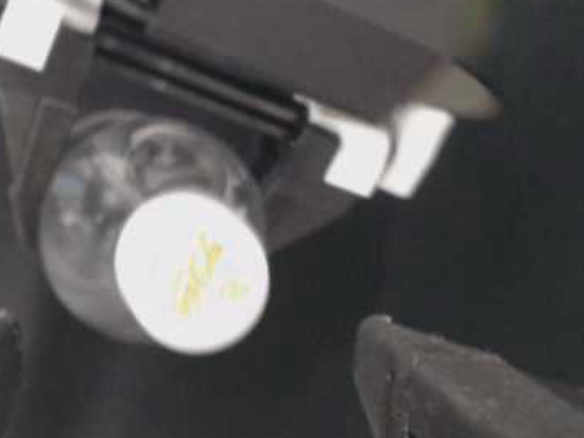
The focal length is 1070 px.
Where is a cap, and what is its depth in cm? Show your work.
Location: (191, 258)
Edges: (132, 213), (250, 330)
Apparent span = √((250 − 132)² + (330 − 213)²) = 166 px
Real span ≈ 3.6 cm
Distance = focal length × real span ÷ apparent span = 1070 × 3.6 ÷ 166 = 23.2 cm
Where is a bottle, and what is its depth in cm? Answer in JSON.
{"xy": [150, 217], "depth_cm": 22.6}
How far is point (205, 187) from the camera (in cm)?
28.7
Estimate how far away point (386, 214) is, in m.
0.435
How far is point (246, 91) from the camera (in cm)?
31.9
